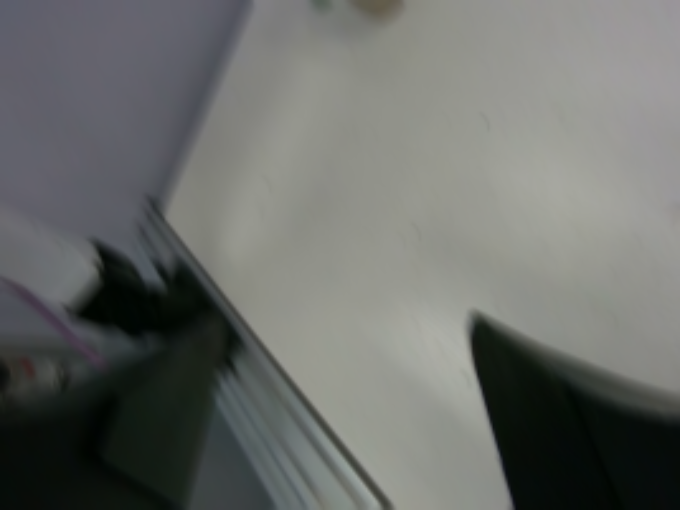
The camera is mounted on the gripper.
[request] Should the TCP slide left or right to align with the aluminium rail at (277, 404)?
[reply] Hmm, left.
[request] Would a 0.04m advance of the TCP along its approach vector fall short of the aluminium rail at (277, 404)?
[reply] Yes
